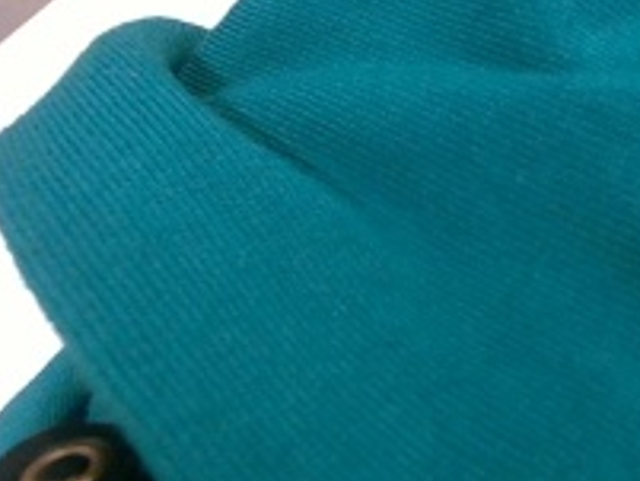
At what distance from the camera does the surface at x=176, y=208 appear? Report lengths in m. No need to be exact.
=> 0.07
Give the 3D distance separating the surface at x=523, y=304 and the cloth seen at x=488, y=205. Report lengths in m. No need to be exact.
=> 0.01
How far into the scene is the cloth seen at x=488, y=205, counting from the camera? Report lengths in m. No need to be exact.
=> 0.07
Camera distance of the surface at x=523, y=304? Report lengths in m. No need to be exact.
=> 0.06
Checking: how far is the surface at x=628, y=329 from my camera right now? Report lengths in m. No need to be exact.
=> 0.06
